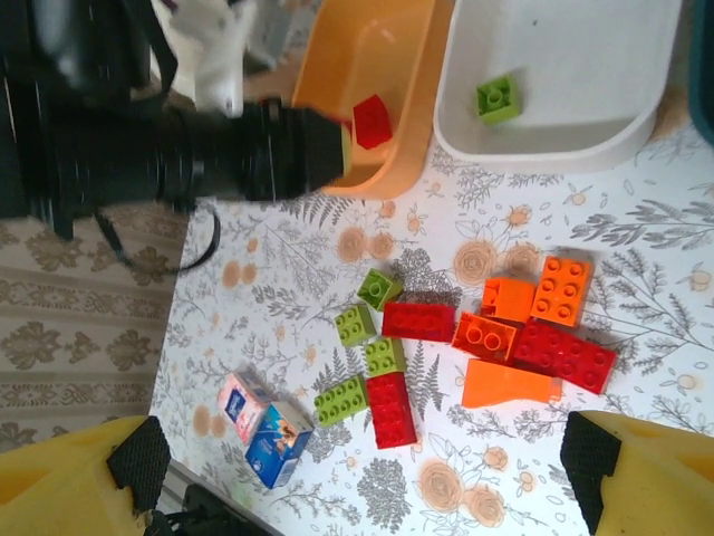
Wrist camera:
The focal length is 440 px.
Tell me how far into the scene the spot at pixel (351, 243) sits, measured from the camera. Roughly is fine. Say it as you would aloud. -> Forty-eight centimetres
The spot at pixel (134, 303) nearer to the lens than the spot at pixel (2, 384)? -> No
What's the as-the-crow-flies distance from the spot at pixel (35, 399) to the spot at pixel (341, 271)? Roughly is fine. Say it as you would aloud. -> Fifty centimetres
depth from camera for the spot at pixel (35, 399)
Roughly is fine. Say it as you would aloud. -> Sixty-two centimetres
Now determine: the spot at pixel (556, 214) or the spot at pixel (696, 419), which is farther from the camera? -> The spot at pixel (556, 214)
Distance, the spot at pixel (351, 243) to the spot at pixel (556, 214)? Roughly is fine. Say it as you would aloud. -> Twenty-one centimetres
